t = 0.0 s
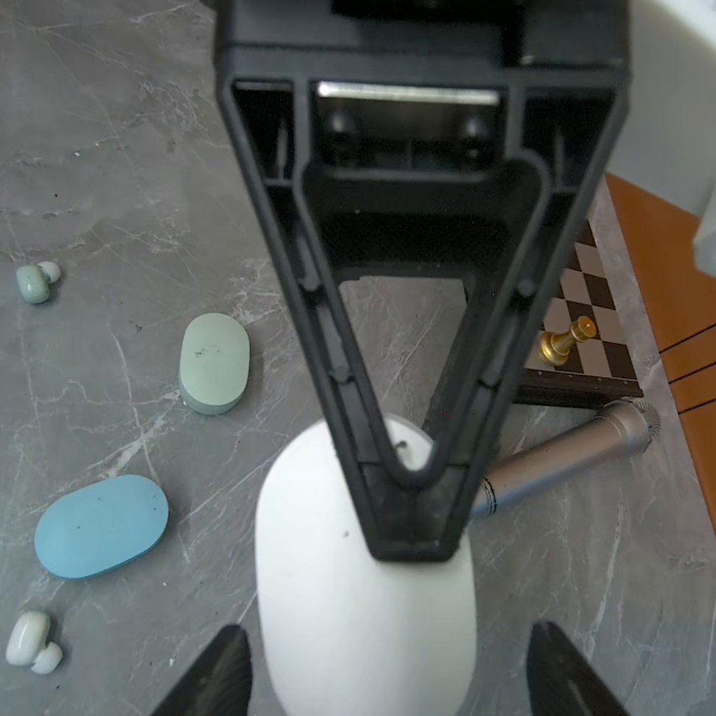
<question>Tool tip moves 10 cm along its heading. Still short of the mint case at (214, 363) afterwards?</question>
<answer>yes</answer>
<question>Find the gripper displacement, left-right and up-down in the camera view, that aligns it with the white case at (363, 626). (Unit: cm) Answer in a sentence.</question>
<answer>Jog 0.3 cm left and 1.1 cm up.</answer>
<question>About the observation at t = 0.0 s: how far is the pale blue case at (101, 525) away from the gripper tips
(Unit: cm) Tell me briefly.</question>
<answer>About 20.7 cm.</answer>
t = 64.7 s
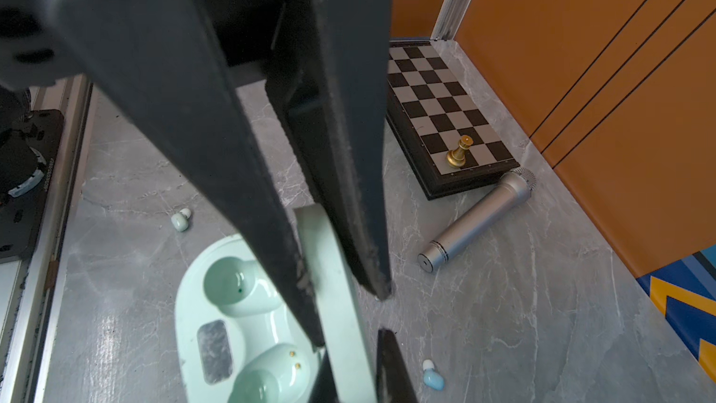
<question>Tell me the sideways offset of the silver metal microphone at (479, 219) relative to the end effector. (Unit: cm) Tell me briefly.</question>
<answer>16.2 cm right, approximately.</answer>
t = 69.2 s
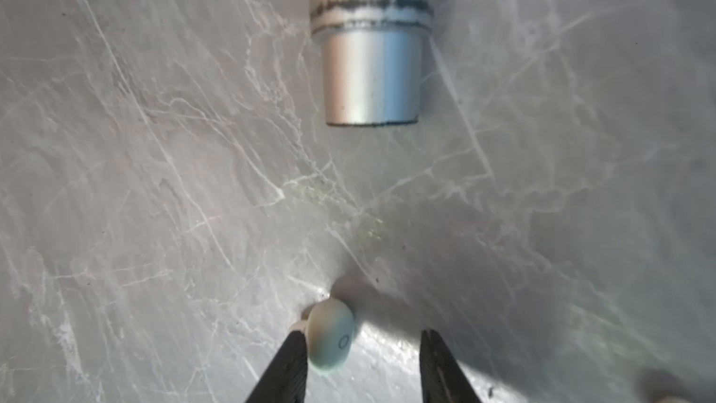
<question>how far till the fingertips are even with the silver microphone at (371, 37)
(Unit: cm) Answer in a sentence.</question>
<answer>The silver microphone at (371, 37) is 1.4 cm ahead.</answer>
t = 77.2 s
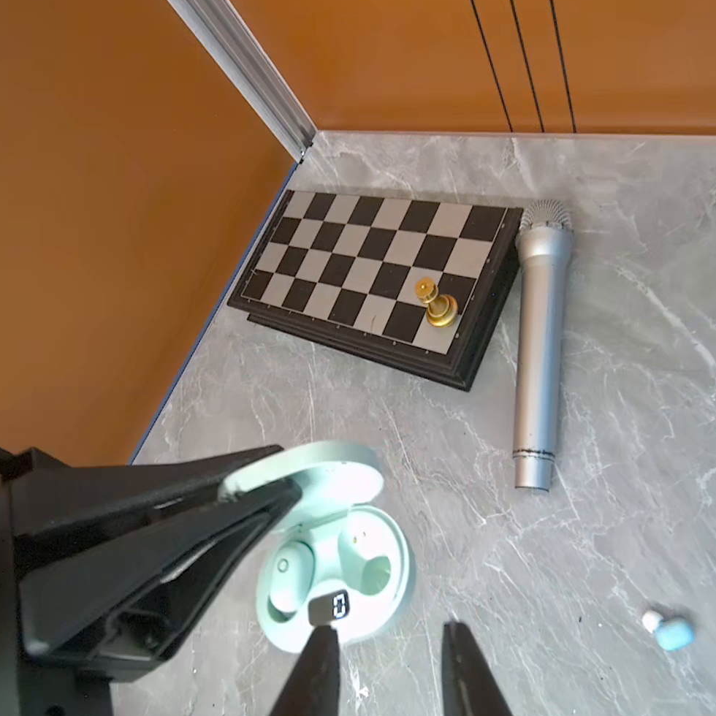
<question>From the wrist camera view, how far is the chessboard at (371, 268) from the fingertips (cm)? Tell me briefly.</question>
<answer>Around 42.7 cm to the chessboard at (371, 268).</answer>
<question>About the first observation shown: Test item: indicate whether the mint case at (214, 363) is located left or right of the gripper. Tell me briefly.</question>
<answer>Looks like left.</answer>
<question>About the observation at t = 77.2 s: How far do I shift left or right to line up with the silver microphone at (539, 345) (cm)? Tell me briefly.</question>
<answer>Close to 12.3 cm right.</answer>
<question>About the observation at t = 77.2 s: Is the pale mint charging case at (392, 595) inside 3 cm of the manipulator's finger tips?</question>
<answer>no</answer>
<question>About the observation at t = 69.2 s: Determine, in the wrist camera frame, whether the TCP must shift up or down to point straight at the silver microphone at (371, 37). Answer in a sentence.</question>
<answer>I'd say up.</answer>
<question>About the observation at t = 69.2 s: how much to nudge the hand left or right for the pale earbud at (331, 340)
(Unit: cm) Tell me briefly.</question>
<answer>0.9 cm left, more or less.</answer>
